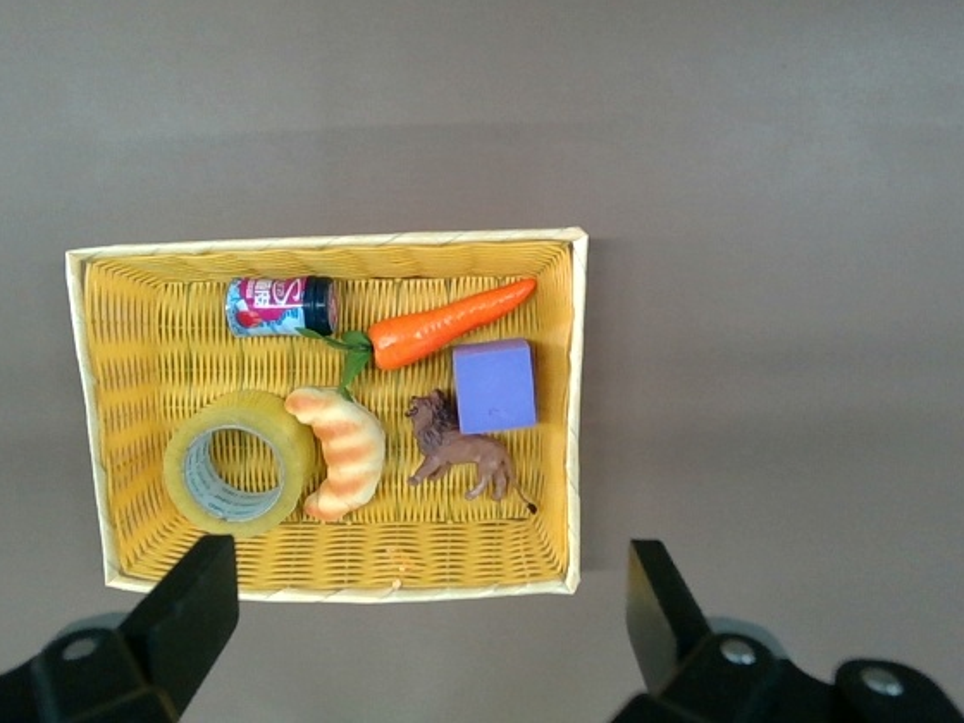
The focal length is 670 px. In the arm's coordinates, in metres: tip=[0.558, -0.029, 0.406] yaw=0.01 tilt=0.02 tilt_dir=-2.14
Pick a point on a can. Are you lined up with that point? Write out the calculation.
Can: pixel (262, 305)
Going straight down, the gripper lands at: (469, 325)
Offset right in the image ≈ -0.159 m
Offset up in the image ≈ 0.022 m
Image right, in the arm's axes = (cos(yaw), sin(yaw)) = (cos(0.01), sin(0.01)) = (1.000, 0.010)
Image up, in the arm's axes = (-sin(yaw), cos(yaw)) = (-0.010, 1.000)
Move = offset right * image right + offset up * image up = -0.159 * (1.000, 0.010) + 0.022 * (-0.010, 1.000) = (-0.159, 0.020) m
Goal = tip + move = (0.558, -0.029) + (-0.159, 0.020) = (0.399, -0.009) m
Distance to move = sqrt((-0.159)^2 + 0.020^2) = 0.160 m
Lined up (within 0.02 m)? 0.160 >= 0.02, so no
